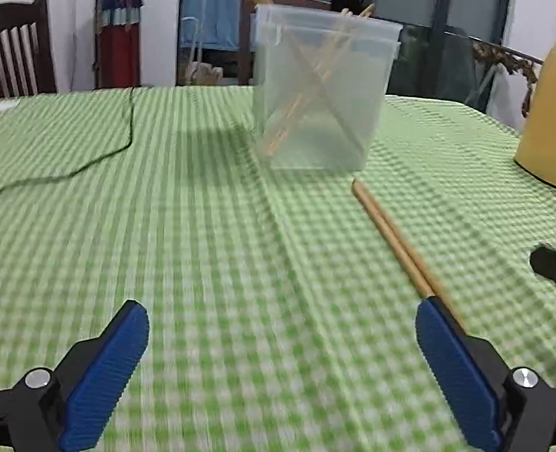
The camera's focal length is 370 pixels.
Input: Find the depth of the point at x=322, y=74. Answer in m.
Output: 0.349 m
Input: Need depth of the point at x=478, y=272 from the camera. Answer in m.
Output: 0.281 m
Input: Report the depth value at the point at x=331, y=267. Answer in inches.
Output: 10.8 in
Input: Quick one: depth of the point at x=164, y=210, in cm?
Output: 31.5 cm
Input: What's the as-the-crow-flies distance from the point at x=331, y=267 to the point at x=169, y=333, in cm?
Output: 13.0 cm
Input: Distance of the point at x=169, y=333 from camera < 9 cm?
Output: no
